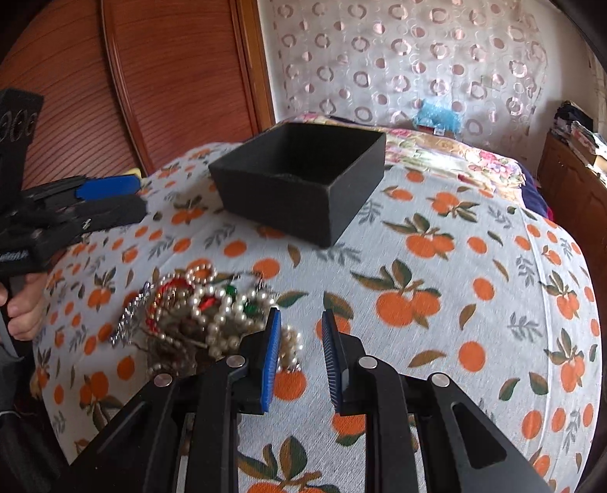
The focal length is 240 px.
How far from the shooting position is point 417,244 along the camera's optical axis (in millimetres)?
179

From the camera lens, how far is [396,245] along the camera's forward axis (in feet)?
0.596

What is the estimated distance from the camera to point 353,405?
0.209 ft

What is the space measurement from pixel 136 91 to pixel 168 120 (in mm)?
210

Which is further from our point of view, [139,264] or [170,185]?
[170,185]

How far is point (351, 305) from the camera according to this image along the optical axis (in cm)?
15.0

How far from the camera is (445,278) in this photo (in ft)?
0.502

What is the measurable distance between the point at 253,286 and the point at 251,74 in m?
1.369

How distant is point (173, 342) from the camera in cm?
13.0

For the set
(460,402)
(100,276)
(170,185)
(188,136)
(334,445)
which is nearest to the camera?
(460,402)

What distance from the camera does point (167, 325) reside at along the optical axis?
0.460 feet

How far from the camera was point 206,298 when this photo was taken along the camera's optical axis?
0.148 meters

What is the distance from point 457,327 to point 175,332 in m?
0.186

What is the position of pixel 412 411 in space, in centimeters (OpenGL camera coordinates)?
(3.6, -5.4, -5.9)

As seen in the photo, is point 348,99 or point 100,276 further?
point 348,99

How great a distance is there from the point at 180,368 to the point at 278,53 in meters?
2.406

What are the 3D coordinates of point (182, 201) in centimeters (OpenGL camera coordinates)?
(-15.5, 5.9, -27.6)

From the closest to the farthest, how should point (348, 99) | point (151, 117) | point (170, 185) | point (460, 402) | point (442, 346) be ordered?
point (460, 402), point (442, 346), point (170, 185), point (151, 117), point (348, 99)

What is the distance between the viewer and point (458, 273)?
0.505 ft

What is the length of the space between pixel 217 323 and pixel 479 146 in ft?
6.840

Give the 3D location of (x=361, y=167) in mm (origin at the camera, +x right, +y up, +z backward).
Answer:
(46, 63, -179)

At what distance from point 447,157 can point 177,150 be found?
48.22 inches

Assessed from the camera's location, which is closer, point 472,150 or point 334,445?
point 334,445
